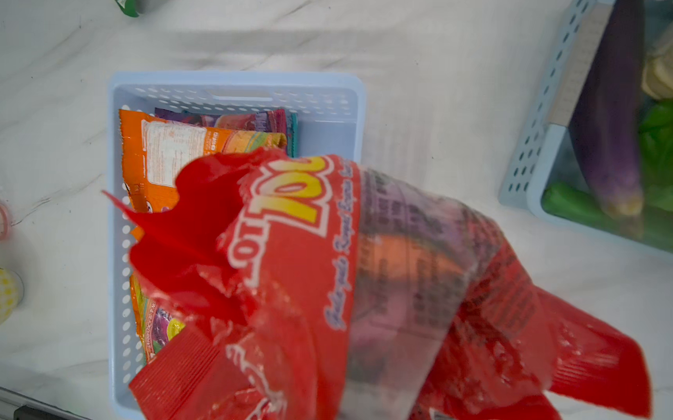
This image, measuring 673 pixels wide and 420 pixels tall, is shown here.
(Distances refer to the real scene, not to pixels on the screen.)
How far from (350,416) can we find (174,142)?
0.286 metres

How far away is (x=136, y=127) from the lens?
0.270 meters

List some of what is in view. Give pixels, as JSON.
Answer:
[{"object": "red bag", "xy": [335, 267]}]

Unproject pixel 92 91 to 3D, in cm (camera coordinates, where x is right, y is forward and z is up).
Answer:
(-33.0, 35.4, 15.0)

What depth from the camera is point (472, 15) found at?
0.913ft

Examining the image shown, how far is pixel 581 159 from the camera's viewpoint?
9.16 inches

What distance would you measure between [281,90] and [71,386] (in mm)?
522

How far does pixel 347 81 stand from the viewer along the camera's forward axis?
22.2cm

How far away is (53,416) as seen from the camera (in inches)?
15.34

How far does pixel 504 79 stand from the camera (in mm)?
277

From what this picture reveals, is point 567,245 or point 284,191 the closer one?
point 284,191

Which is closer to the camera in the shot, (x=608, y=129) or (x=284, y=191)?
(x=284, y=191)

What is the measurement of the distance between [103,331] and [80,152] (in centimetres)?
24.1

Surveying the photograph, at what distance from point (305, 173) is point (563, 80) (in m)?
0.226

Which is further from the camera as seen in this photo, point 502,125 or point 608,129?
point 502,125

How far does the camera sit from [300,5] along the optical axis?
11.95 inches

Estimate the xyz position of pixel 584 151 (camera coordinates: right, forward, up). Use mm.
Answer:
(213, 229, 47)

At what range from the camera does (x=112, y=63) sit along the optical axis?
34.8cm
